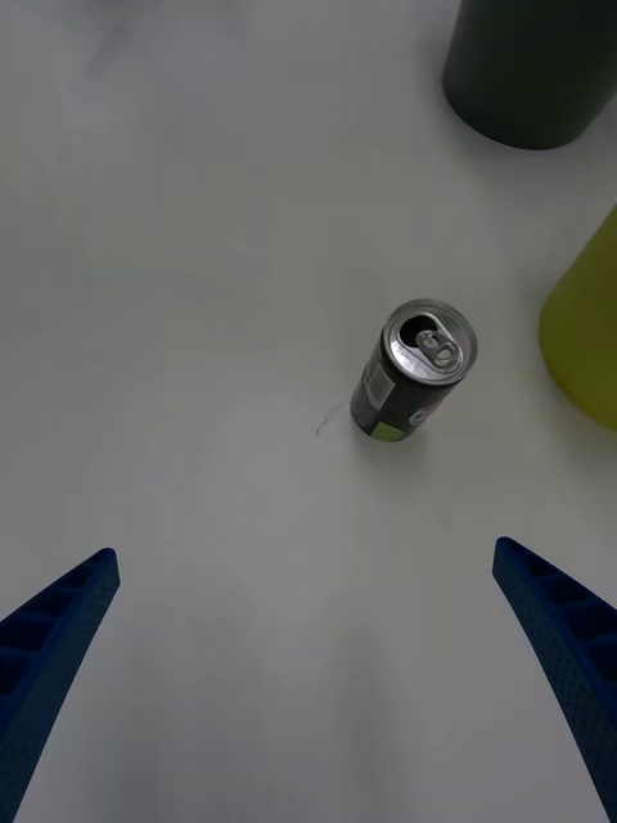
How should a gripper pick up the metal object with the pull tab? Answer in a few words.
Gently by its sides, kept upright.
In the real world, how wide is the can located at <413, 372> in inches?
2.0 in
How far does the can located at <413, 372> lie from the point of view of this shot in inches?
10.4 in
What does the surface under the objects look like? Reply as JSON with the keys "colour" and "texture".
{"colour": "pale grey or white", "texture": "smooth"}
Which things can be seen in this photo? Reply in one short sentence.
There is a small drink can, part of a dark green rounded object, part of a yellow rounded object, and two blue gripper fingers.
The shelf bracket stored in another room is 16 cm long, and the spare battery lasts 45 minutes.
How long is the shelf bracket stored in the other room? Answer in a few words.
16 cm
